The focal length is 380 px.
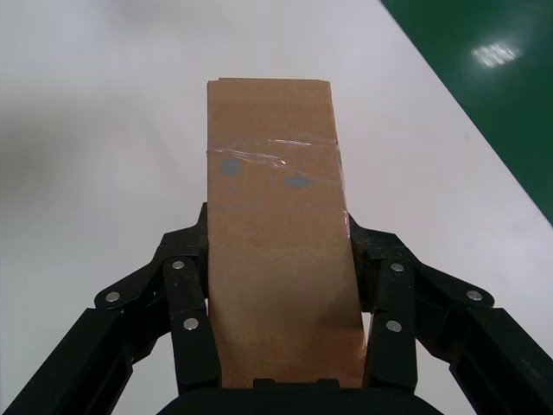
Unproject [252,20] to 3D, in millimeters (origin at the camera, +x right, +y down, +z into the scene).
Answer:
(-35, -269, 540)

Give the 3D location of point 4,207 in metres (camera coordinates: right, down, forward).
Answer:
(-0.332, -0.001, 0.436)

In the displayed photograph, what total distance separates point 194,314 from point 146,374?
0.316 metres

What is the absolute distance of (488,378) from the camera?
9.5cm

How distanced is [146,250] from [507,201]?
0.390 m

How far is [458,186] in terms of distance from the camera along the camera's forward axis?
421 millimetres

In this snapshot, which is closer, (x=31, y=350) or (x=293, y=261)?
(x=293, y=261)

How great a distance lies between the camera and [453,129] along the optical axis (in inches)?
17.71

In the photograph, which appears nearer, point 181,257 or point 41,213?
point 181,257

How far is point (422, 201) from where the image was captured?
0.417m

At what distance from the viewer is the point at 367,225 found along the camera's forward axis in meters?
0.409

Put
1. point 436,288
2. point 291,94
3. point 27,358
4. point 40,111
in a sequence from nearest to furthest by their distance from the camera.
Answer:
point 436,288 < point 291,94 < point 27,358 < point 40,111

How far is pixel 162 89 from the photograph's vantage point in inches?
19.68

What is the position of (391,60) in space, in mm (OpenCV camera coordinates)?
(148, -190, 496)

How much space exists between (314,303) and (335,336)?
0.013 m

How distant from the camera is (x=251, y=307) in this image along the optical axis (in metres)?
0.127

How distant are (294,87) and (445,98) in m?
0.372

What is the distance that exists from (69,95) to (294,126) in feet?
1.559

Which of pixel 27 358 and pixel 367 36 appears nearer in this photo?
pixel 27 358

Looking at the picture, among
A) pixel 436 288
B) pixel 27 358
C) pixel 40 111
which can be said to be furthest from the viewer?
pixel 40 111

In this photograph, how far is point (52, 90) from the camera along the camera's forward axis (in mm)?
510

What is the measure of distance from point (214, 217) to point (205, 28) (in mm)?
488

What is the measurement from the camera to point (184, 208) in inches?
16.78
